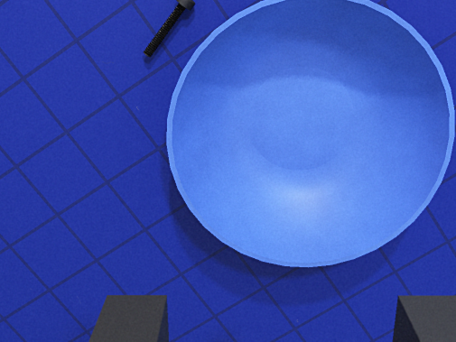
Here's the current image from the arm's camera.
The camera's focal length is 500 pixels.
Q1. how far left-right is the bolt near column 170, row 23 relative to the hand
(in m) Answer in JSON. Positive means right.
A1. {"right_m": -0.050}

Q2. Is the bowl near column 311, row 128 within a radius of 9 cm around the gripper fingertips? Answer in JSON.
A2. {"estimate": false}

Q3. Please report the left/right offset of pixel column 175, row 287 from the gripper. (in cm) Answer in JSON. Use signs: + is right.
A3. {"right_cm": -5.5}

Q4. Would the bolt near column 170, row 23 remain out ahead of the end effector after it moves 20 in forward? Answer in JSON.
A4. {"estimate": false}

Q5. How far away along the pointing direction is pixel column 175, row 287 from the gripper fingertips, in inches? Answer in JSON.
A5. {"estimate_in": 8.4}

